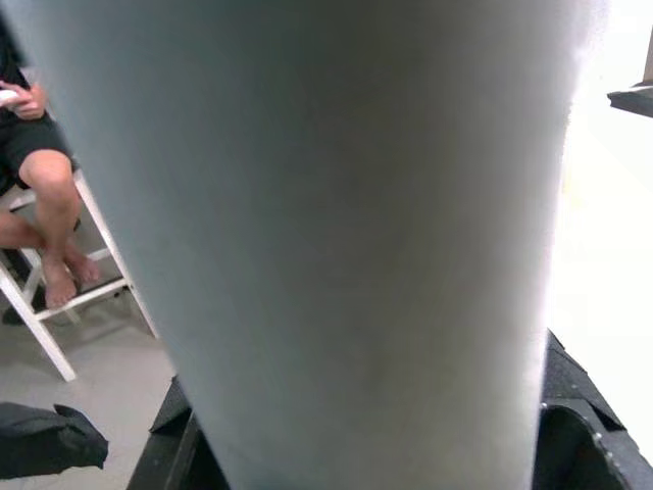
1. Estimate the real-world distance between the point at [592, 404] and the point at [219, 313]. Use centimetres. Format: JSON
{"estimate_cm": 5.5}
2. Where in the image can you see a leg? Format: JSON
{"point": [357, 235]}
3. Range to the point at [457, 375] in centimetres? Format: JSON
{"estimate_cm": 5.3}
